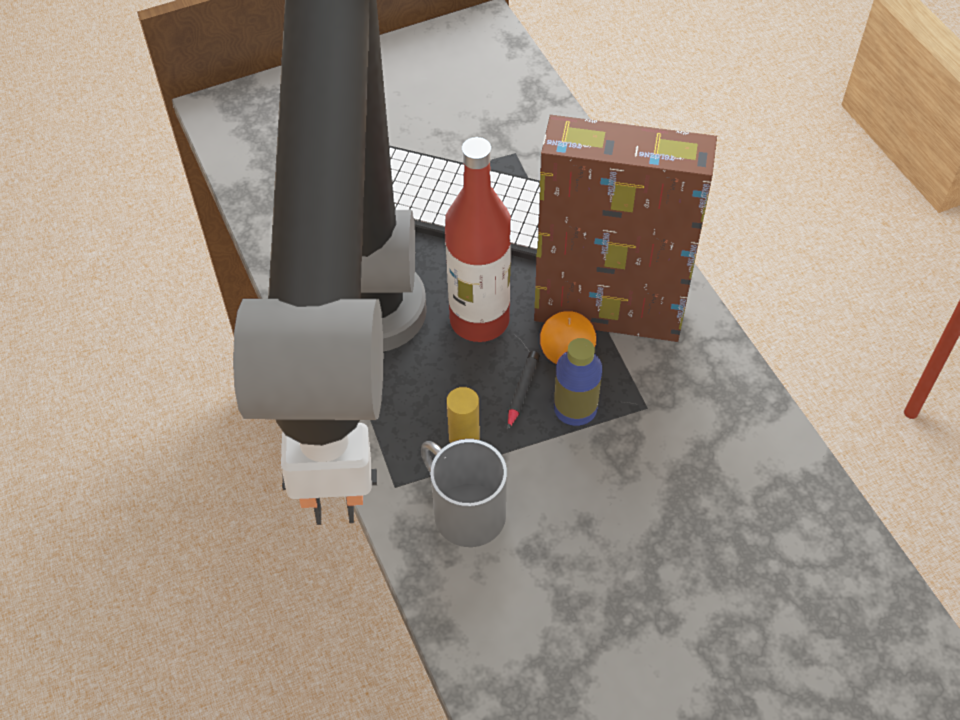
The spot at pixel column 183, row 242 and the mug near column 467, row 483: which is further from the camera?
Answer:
the spot at pixel column 183, row 242
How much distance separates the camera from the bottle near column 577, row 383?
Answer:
1.39 m
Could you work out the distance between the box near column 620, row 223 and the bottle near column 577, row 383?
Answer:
0.19 m
